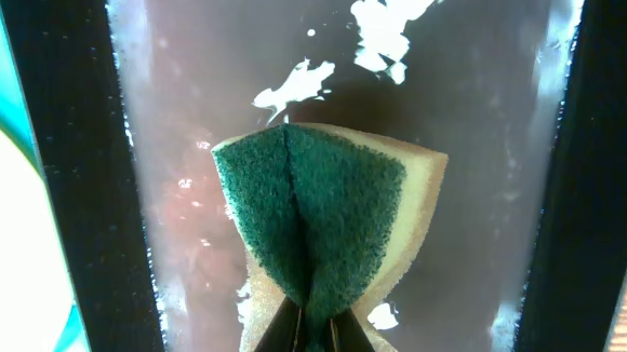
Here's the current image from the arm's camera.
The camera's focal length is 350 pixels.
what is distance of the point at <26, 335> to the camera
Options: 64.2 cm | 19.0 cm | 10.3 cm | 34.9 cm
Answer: 19.0 cm
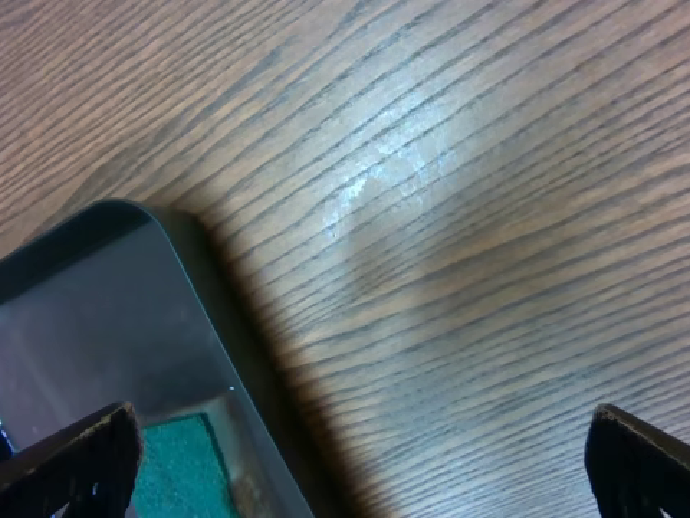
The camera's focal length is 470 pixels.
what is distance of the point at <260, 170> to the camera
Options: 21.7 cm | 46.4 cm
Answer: 21.7 cm
